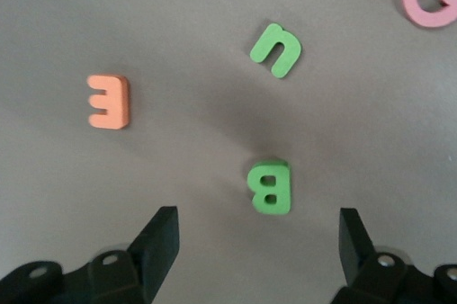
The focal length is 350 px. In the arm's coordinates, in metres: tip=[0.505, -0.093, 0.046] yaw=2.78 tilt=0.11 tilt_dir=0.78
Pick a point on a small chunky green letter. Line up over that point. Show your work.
Small chunky green letter: at (270, 176)
Spot straight below the gripper: (266, 191)
Gap right in the image ≈ 0.002 m
Gap up in the image ≈ 0.006 m
Image right, in the arm's axes = (cos(yaw), sin(yaw)) = (cos(2.78), sin(2.78)) = (-0.935, 0.354)
Image up, in the arm's axes = (-sin(yaw), cos(yaw)) = (-0.354, -0.935)
Move = gap right * image right + gap up * image up = 0.002 * (-0.935, 0.354) + 0.006 * (-0.354, -0.935) = (-0.004, -0.005) m
Target = tip + move = (0.505, -0.093) + (-0.004, -0.005) = (0.501, -0.098) m
Distance to move = sqrt((-0.004)^2 + (-0.005)^2) = 0.006 m
Lined up to begin with (within 0.02 m)? 0.006 < 0.02, so yes
